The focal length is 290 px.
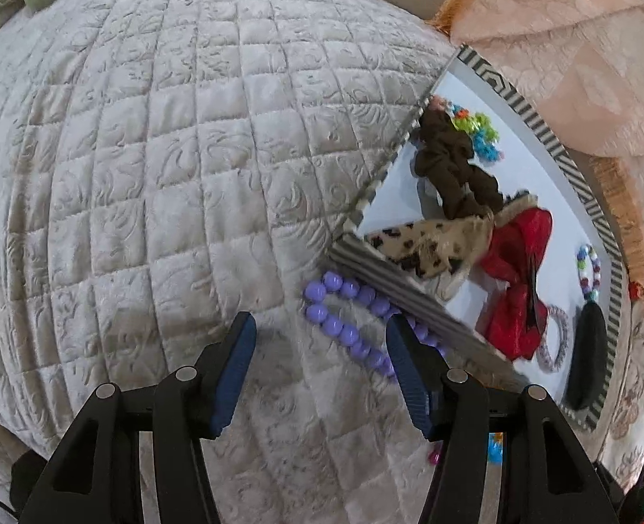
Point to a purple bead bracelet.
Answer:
(347, 315)

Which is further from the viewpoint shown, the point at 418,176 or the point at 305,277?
the point at 418,176

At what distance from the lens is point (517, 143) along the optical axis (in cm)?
21.4

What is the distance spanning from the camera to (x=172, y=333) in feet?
0.364

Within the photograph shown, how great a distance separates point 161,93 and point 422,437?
25.0 centimetres

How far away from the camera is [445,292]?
0.415ft

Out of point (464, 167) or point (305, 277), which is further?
point (464, 167)

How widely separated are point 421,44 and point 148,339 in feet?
1.037

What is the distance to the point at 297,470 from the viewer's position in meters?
0.112

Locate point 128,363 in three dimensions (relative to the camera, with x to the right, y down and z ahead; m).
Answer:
(-0.085, 0.046, 0.101)

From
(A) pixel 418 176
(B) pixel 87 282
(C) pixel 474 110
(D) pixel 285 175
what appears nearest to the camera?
(B) pixel 87 282

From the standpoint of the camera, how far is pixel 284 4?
0.175 m

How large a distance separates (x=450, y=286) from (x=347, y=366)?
0.062 metres

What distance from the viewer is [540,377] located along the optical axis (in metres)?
0.171

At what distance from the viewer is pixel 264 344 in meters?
0.122

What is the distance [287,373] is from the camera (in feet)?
0.401

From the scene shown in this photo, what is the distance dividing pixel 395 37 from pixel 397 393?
0.283 metres

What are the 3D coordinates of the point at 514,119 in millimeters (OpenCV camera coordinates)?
(185, -134, 206)

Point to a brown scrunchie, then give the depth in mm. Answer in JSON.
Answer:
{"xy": [454, 170], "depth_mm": 151}
